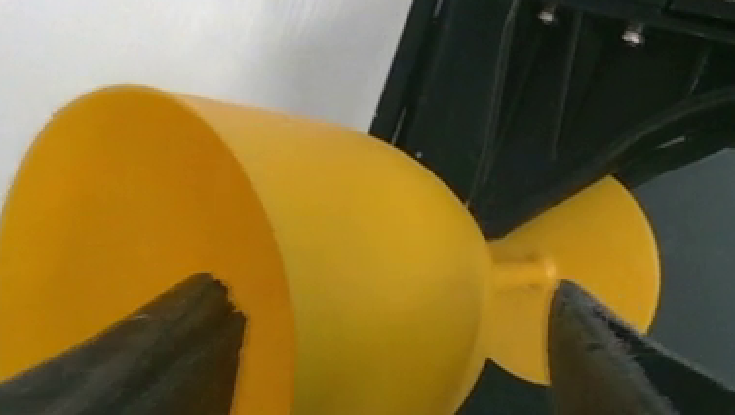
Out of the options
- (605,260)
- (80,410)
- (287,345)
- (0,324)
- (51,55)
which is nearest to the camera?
(80,410)

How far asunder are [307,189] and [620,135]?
0.440ft

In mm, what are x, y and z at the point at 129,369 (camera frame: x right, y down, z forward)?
(-28, 19, 102)

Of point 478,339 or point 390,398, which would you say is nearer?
point 390,398

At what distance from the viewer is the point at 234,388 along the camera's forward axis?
0.441 ft

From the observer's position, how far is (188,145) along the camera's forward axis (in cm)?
13.9

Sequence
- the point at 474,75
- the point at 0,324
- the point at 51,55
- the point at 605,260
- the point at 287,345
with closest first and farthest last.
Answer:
the point at 287,345, the point at 0,324, the point at 605,260, the point at 51,55, the point at 474,75

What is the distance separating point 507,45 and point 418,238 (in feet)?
0.424

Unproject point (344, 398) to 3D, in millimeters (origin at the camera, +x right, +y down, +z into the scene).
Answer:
(-3, 30, 133)

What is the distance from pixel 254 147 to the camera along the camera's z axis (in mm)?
135

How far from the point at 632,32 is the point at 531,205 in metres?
0.061

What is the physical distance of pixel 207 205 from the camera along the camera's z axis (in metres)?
0.139

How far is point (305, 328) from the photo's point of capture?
0.124 metres

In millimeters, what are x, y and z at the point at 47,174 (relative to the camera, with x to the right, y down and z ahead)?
(-60, -6, 162)

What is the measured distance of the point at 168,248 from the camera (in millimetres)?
151

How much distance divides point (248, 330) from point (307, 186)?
2.4cm

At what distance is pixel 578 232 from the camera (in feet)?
0.867

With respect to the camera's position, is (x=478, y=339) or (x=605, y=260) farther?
(x=605, y=260)

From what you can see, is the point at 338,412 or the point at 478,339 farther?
the point at 478,339

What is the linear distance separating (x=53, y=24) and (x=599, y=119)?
23.6cm

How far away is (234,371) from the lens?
13.9 centimetres

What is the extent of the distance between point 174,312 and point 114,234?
41mm

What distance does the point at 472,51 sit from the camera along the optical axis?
17.92 inches
